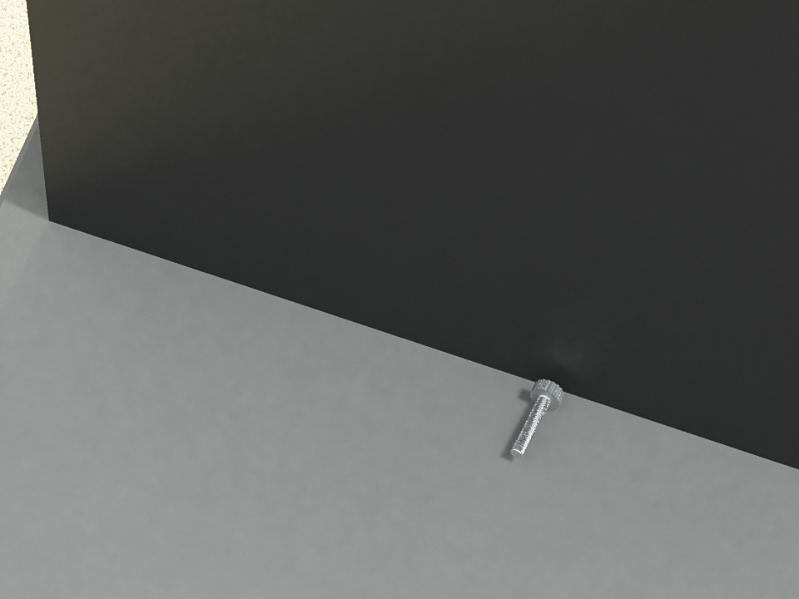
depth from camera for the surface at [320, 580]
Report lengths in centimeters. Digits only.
71

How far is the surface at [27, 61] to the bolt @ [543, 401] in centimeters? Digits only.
92

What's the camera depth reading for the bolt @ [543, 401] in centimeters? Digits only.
73

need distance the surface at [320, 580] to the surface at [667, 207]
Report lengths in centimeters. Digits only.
11

